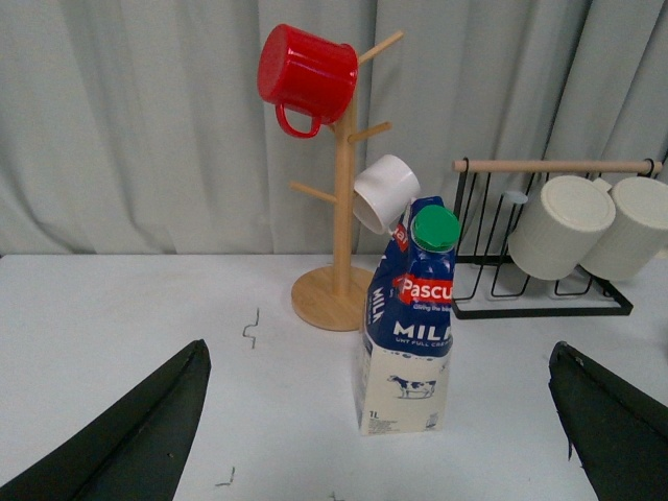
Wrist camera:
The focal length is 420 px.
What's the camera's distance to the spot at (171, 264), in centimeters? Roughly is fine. 60 cm or so.
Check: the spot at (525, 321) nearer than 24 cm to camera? no
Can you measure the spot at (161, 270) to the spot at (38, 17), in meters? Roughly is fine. Around 0.32 m.
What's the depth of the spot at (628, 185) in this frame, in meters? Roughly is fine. It's 0.45 m away.
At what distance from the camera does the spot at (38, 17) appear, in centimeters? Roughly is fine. Maybe 42 cm.
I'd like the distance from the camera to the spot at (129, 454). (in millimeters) It's roughly 68 mm from the lens.
